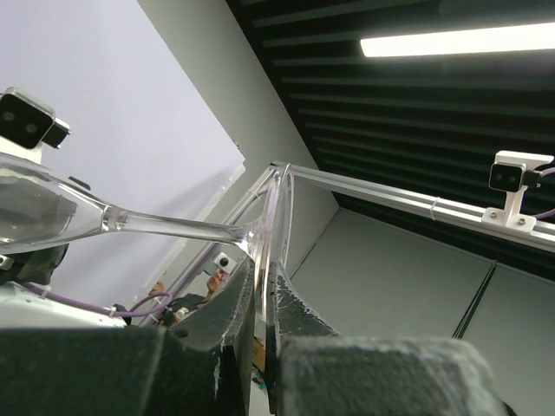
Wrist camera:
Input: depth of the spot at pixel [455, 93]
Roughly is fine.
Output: 60 in
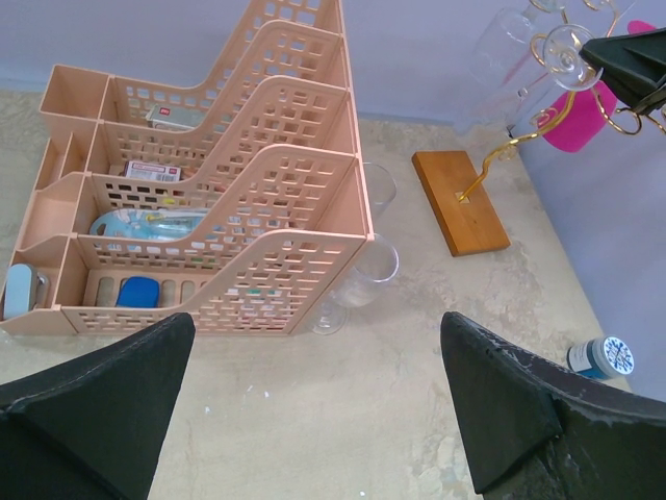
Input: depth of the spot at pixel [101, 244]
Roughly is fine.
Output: 17 in
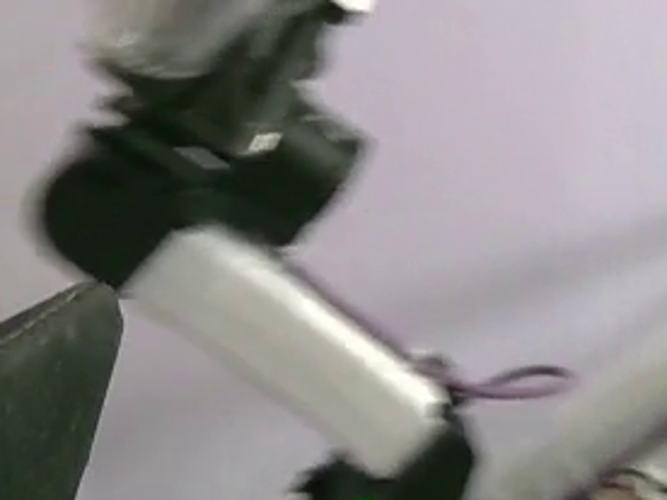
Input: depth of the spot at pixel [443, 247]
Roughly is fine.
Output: 35 in
